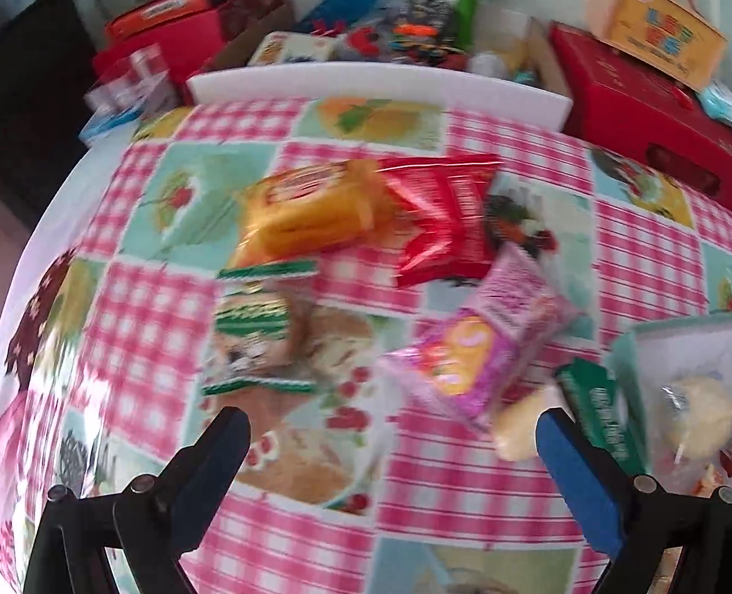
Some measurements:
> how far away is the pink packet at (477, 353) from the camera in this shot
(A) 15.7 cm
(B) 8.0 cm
A
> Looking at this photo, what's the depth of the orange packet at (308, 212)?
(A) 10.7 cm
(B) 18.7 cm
B
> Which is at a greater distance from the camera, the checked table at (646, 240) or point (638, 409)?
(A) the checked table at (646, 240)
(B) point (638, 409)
A
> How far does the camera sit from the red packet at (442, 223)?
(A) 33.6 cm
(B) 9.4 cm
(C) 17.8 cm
C
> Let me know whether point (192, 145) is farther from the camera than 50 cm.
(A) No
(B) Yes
A
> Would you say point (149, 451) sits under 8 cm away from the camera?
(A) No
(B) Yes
A
